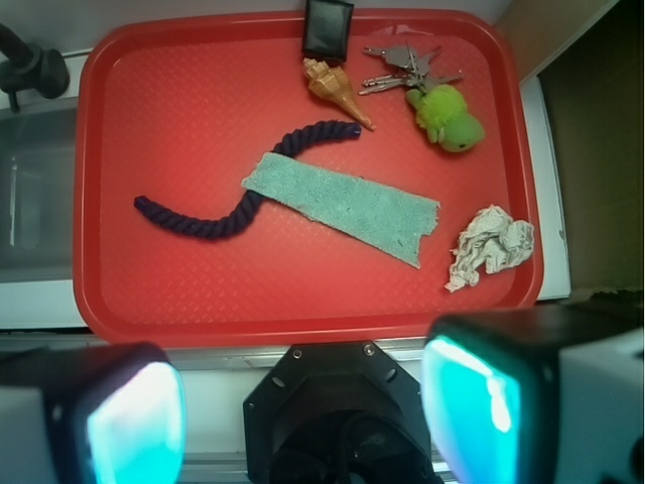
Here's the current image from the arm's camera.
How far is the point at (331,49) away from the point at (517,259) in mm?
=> 242 mm
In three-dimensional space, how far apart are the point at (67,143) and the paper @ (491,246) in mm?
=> 397 mm
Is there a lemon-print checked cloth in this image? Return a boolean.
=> False
